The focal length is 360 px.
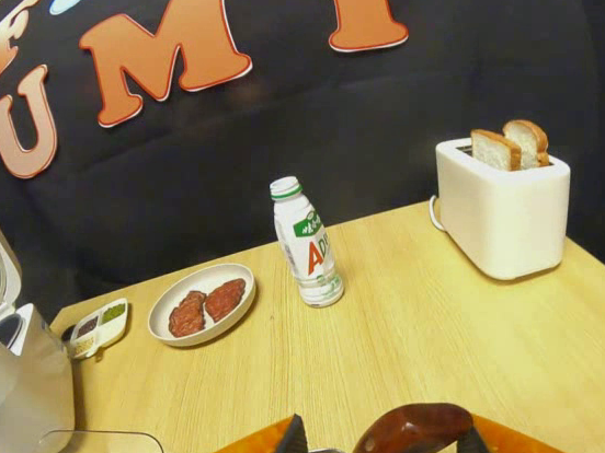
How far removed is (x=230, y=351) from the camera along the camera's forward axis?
45.5cm

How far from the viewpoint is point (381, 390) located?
1.015 ft

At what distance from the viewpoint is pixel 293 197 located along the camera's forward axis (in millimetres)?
430

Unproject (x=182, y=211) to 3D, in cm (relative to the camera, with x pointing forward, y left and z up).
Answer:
(79.2, 28.4, 4.4)

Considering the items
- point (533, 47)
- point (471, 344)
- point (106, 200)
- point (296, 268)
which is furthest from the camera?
point (106, 200)

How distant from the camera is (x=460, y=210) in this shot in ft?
1.452

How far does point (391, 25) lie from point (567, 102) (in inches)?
18.15

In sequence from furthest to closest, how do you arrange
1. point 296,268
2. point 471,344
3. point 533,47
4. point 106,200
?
point 106,200 → point 533,47 → point 296,268 → point 471,344

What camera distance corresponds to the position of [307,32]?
60.4 cm

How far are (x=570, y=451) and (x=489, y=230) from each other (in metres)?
0.289

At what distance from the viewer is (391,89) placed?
0.652 metres

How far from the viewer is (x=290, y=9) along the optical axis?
58.0 centimetres

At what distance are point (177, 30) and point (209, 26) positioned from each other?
73 millimetres

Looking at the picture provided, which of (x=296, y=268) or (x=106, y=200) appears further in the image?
(x=106, y=200)

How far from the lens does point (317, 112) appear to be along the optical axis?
682 mm

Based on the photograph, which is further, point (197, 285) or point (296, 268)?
point (197, 285)

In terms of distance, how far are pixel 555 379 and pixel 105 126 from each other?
93.3 cm

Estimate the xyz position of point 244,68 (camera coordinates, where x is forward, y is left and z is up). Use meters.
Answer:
(0.639, 0.132, 0.362)

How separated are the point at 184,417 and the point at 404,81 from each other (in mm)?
751

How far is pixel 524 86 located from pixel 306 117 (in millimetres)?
492

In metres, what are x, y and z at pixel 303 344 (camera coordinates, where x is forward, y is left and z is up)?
(0.423, 0.003, -0.168)

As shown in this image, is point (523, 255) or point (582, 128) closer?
point (523, 255)

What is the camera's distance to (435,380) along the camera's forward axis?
296mm
